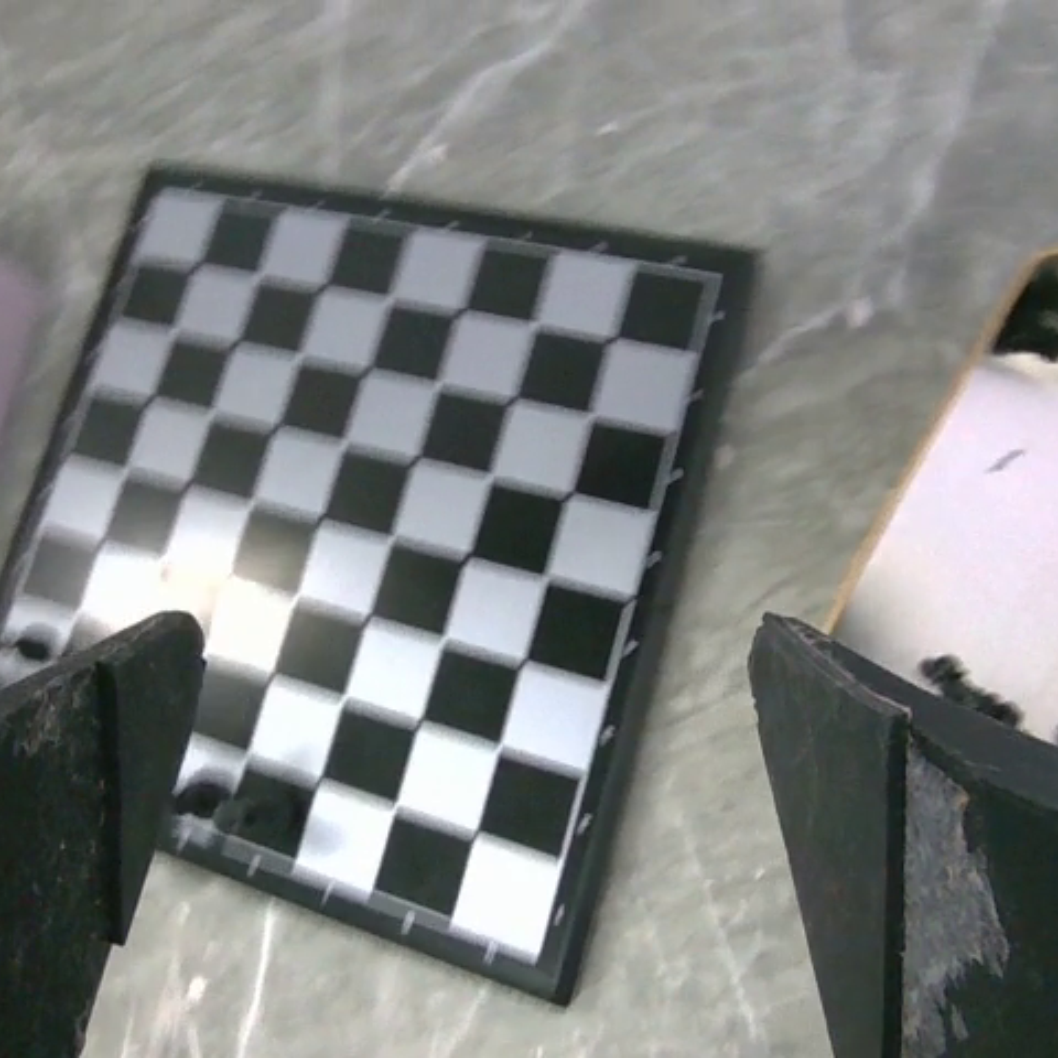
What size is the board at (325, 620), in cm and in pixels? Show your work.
Actual size ≈ 28.0 cm
Opposite edges: (256, 886), (434, 204)
Size in the image = √((434 − 256)² + (886 − 204)²) = 705 px
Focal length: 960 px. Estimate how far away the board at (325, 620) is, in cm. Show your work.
Distance from the camera = focal length × actual size / size in the image = 960 × 28.0 / 705 = 38.1 cm
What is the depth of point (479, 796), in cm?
34.4
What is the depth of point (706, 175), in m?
0.392
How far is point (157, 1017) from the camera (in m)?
0.371
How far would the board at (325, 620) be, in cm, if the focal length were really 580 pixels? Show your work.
Distance from the camera = focal length × actual size / size in the image = 580 × 28.0 / 705 = 23.0 cm
